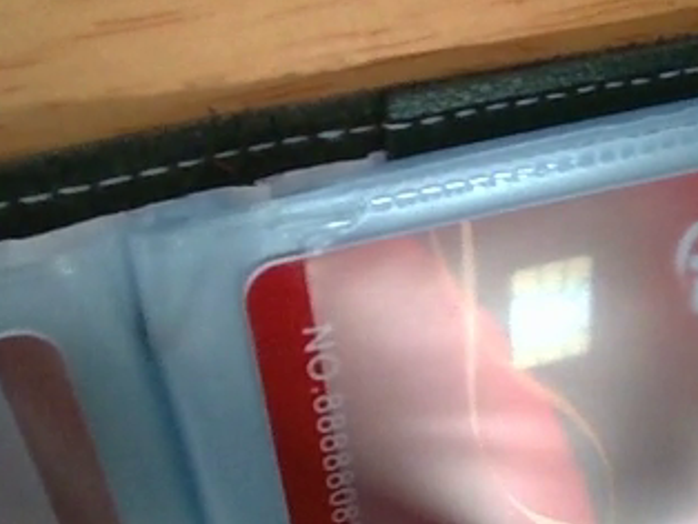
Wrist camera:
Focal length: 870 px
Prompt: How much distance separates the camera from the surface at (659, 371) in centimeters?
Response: approx. 8.9 centimeters

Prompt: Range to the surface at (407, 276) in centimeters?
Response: approx. 7.6 centimeters

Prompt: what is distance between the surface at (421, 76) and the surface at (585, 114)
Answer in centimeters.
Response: approx. 1.6 centimeters

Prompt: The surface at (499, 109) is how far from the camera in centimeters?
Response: approx. 7.9 centimeters

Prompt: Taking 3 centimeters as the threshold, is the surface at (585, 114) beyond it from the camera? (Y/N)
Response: Y

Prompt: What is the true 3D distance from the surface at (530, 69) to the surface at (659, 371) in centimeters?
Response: approx. 3.5 centimeters

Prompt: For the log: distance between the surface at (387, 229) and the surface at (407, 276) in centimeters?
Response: approx. 0.5 centimeters

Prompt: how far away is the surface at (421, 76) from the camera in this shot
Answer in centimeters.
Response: approx. 7.8 centimeters

